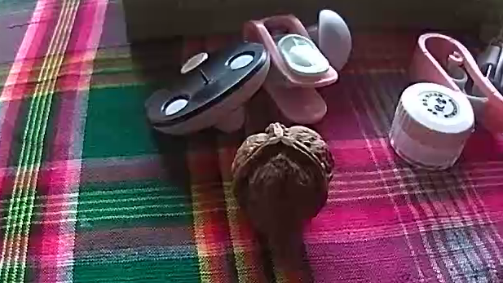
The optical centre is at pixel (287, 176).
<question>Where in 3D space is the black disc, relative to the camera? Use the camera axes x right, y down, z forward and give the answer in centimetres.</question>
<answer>(-2.5, -2.8, 15.5)</answer>
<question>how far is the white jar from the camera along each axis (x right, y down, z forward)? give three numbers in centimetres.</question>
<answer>(4.6, -1.9, 15.8)</answer>
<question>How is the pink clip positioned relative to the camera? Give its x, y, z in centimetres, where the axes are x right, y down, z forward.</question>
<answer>(6.6, -4.6, 19.2)</answer>
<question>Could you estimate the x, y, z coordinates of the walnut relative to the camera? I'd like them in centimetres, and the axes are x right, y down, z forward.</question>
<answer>(-0.2, -0.3, 12.6)</answer>
